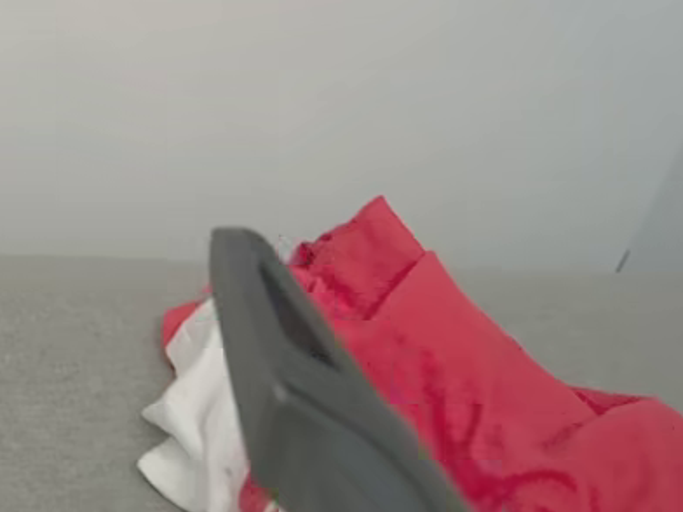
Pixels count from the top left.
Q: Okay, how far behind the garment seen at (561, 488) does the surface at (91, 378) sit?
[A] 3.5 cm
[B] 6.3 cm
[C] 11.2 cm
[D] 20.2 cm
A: B
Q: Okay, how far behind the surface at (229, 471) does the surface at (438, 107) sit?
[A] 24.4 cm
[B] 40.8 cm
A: B
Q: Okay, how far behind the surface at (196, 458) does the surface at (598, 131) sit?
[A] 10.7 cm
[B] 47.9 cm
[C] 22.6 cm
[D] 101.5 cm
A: B
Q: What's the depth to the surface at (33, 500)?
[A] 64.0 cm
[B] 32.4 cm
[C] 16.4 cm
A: B
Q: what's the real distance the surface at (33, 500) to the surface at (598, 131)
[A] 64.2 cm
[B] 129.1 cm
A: A
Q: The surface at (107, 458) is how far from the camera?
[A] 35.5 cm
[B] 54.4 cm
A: A
